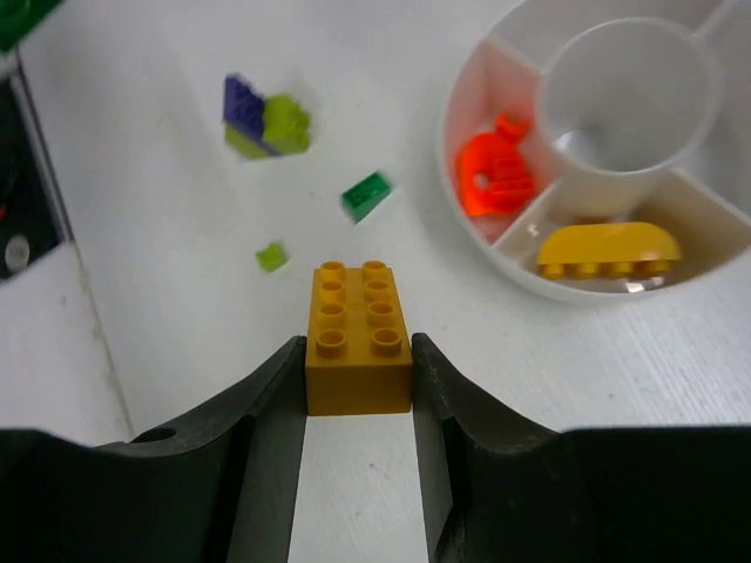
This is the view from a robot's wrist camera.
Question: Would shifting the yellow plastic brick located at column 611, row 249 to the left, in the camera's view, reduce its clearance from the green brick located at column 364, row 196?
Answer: Yes

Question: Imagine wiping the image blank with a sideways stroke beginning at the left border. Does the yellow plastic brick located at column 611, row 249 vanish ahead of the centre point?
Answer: No

